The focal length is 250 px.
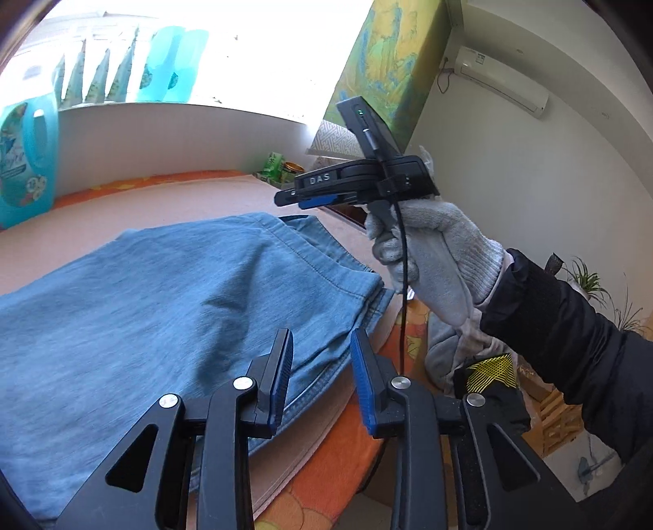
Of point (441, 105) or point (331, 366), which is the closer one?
point (331, 366)

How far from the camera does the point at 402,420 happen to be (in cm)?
6.2

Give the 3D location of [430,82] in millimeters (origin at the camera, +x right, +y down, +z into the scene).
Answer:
(930, -1614, 1567)

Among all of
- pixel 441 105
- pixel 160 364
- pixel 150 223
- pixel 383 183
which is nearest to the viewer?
pixel 160 364

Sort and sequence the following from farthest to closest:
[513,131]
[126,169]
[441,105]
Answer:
[441,105], [513,131], [126,169]

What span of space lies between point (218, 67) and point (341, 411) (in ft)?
2.625

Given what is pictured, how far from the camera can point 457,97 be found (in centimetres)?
155.5

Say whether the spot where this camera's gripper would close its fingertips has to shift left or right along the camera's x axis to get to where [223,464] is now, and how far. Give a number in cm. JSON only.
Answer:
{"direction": "left", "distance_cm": 2.4}

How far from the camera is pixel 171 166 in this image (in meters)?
0.511

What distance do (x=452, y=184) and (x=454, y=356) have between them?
176.1cm

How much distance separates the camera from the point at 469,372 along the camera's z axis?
1.745 feet

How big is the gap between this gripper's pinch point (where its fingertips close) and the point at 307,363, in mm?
81

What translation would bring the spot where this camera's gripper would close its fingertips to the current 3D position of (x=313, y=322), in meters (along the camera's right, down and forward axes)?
(-0.008, 0.017, 0.111)

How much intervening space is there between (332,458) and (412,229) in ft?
0.696

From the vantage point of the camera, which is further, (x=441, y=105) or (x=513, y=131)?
(x=441, y=105)

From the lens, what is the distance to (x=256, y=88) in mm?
630

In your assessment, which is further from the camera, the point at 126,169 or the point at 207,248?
the point at 126,169

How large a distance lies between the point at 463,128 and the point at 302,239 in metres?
2.122

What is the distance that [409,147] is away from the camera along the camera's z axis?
6.489 ft

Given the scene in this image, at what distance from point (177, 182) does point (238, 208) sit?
181 millimetres

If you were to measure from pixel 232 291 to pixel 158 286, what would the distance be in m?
0.078

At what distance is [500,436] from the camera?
0.045 meters

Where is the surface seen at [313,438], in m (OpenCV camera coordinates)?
(-0.007, 0.133, 0.166)

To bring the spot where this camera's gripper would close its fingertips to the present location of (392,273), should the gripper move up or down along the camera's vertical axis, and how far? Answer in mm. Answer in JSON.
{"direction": "up", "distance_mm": 31}

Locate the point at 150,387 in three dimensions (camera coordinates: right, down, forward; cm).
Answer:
(-12.3, 8.4, 13.4)

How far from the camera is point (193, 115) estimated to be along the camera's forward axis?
0.475m

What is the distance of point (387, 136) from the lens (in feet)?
0.685
